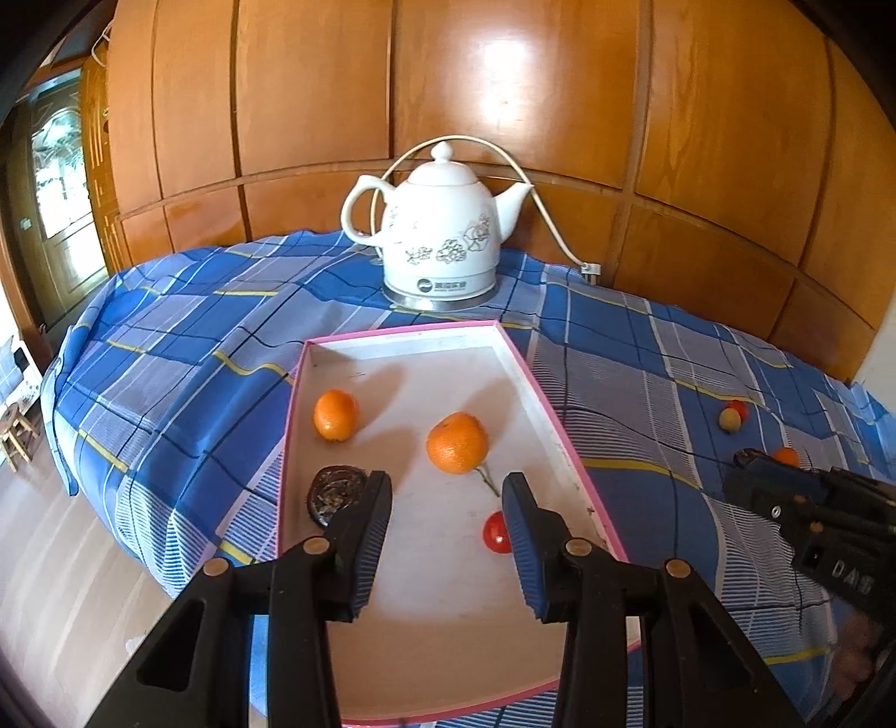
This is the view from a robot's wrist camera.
To touch the white ceramic kettle, would the camera have to travel farther than the orange at (458, 441) is from it? Answer: yes
Printing this photo line by line beginning at the top, would the orange at (458, 441) start printing later than the white ceramic kettle? Answer: yes
